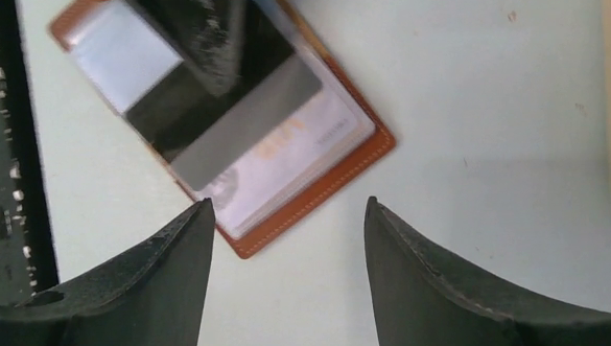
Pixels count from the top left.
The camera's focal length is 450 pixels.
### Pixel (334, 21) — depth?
22.0 cm

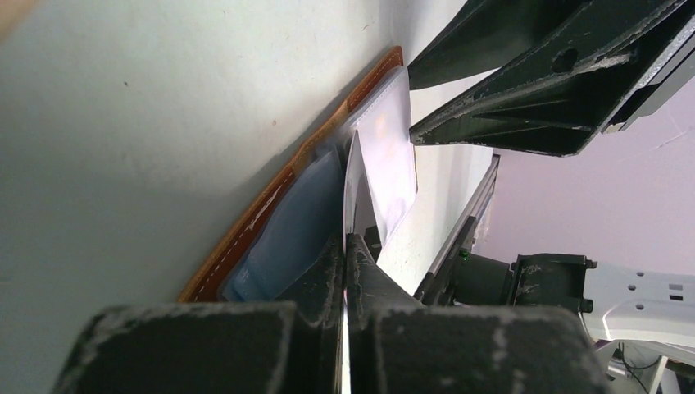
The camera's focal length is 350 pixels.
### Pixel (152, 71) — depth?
7.9 cm

